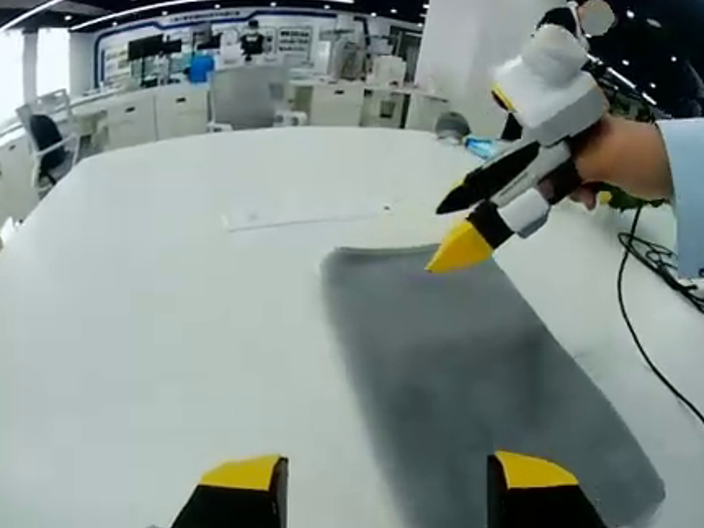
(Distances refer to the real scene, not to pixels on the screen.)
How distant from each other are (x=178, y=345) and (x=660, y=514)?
43.9 centimetres

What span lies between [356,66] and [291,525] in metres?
3.697

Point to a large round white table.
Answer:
(105,329)

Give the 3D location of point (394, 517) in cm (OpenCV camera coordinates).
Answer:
(2.0, 15.2, 16.9)

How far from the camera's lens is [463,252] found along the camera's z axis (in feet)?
0.766

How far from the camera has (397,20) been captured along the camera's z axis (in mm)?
4841

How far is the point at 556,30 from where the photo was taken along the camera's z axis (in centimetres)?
15.6

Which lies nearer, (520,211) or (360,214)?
(520,211)

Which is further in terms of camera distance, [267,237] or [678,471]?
[267,237]

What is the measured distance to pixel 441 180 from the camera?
688 mm

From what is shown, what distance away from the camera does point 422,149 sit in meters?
0.885

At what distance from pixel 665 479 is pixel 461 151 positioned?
0.948 m

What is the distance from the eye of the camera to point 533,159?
0.838ft

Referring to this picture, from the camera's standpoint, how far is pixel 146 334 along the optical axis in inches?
10.92

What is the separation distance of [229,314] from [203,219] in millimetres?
210

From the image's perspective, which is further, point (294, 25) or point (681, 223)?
point (294, 25)

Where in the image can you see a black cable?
(642, 352)

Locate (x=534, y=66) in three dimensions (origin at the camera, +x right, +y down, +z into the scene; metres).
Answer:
(0.110, -0.133, 0.175)

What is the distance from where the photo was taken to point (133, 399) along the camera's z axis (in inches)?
8.62

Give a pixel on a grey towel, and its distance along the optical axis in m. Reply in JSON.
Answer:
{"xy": [464, 362], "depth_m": 0.272}
